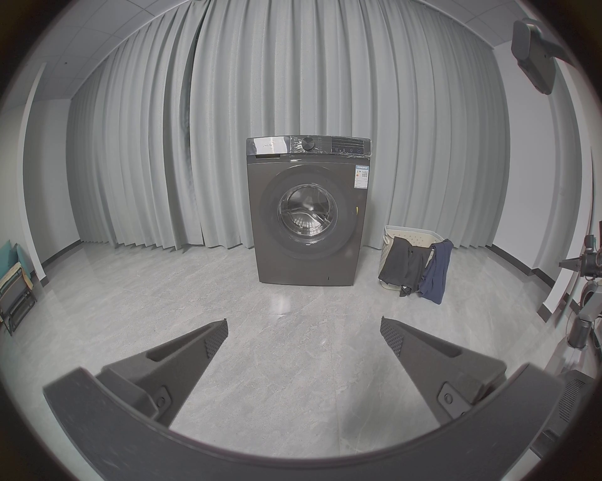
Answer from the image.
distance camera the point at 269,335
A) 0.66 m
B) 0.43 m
A
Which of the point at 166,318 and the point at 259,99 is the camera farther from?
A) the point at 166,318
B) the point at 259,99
B
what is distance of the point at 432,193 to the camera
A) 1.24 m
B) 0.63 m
A
